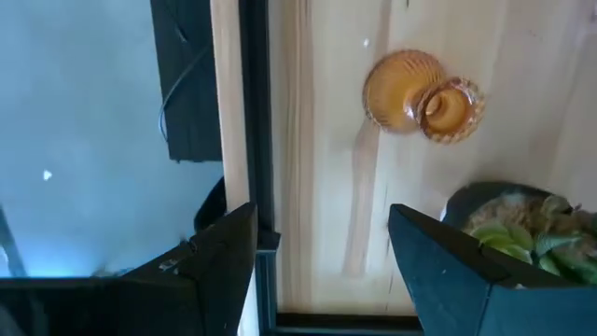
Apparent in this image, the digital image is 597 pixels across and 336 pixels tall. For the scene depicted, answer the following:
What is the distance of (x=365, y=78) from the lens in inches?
9.92

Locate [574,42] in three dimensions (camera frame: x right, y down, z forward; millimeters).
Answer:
(215, -101, 235)

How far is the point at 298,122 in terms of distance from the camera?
26.7 cm

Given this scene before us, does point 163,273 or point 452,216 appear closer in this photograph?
point 163,273

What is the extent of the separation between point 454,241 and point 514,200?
0.628 ft

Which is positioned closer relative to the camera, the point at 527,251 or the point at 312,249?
the point at 527,251

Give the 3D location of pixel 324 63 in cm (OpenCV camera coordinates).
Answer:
(1.9, -8.9, 24.9)

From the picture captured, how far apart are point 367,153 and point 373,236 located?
0.289ft

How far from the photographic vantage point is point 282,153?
0.912 feet

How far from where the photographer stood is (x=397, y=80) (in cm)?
22.3

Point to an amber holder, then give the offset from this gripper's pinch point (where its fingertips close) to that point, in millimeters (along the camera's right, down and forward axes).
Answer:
(421, 93), offset (64, -66, 75)

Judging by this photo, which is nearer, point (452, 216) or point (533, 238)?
point (533, 238)

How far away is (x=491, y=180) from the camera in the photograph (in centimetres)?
27.8

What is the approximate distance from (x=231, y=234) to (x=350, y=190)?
8.59 inches

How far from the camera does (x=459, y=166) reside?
0.275 meters

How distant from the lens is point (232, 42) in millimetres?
234

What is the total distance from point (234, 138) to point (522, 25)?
247mm

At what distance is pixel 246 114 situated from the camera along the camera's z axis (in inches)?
9.94
